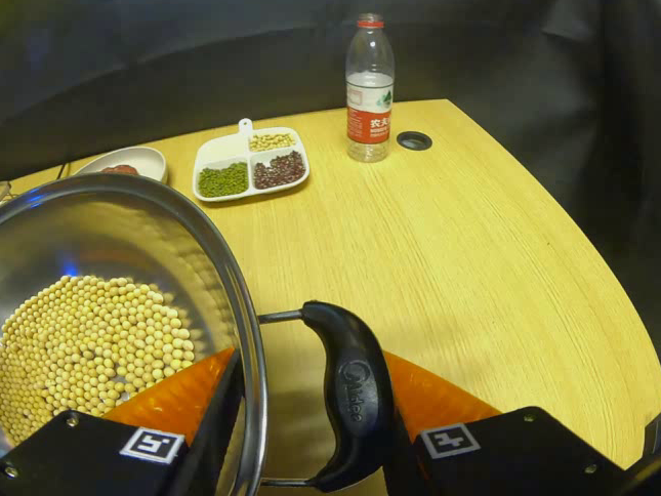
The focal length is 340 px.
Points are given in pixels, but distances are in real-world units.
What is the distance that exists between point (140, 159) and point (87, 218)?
0.34 m

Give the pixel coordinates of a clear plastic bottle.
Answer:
(370, 91)

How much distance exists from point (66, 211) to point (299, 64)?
1.453ft

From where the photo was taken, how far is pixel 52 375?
5.17 inches

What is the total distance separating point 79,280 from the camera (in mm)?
180

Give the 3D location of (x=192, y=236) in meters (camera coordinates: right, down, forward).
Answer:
(-0.064, -0.005, 0.144)

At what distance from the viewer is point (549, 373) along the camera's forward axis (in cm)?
22.8

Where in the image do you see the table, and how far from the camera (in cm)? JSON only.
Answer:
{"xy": [457, 271], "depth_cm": 31.3}

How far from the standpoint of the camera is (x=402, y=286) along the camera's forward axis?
1.002 ft

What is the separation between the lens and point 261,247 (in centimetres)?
34.6

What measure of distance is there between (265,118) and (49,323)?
1.628 feet

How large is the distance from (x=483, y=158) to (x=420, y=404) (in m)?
0.45

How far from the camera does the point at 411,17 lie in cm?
40.2

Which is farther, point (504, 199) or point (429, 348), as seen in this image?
point (504, 199)

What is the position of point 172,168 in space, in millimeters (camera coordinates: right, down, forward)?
(-241, -136, 449)

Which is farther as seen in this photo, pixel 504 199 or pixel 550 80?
pixel 550 80

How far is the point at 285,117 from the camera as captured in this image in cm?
53.3

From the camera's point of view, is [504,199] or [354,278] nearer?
[354,278]

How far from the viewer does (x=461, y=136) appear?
0.48 m
